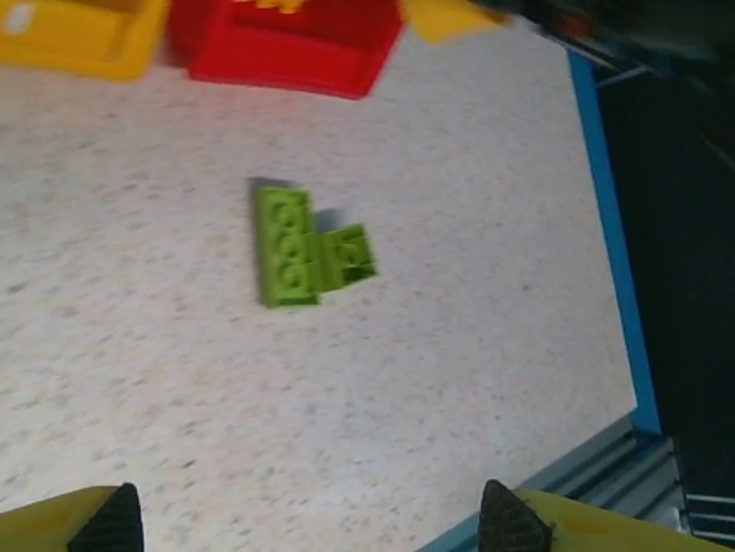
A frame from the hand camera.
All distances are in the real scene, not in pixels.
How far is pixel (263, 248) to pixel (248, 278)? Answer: About 0.018 metres.
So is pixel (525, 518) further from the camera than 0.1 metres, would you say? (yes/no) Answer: No.
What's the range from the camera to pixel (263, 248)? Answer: About 0.340 metres.
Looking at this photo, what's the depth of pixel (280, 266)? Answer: About 0.344 metres.
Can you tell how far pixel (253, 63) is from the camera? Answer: About 0.314 metres.
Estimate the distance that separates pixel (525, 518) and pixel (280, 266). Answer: About 0.274 metres.
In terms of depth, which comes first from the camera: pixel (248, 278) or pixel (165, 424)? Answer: Pixel (165, 424).
